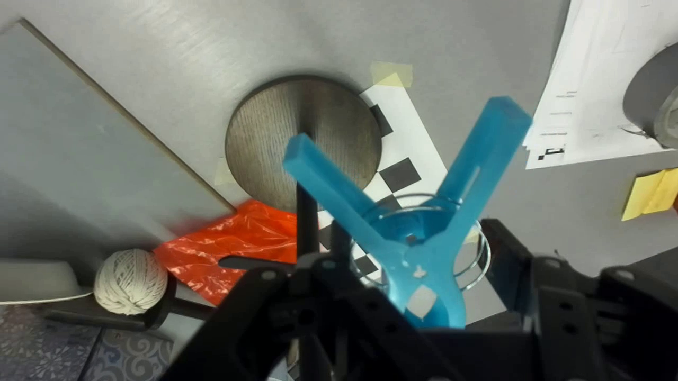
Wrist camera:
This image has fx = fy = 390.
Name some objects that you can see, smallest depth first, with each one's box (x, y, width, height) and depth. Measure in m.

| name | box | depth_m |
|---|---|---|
| gray tape roll | [623, 44, 55, 104] | 0.381 |
| yellow sticky note | [370, 61, 43, 27] | 0.382 |
| round metal stand | [225, 77, 156, 135] | 0.393 |
| gray flat panel | [0, 24, 229, 254] | 0.428 |
| white paper sheet | [319, 85, 128, 143] | 0.430 |
| white paper sheet | [525, 0, 153, 169] | 0.431 |
| white string ball | [94, 249, 73, 66] | 0.445 |
| orange plastic bag | [153, 200, 143, 105] | 0.476 |
| yellow sticky note | [621, 170, 44, 51] | 0.508 |

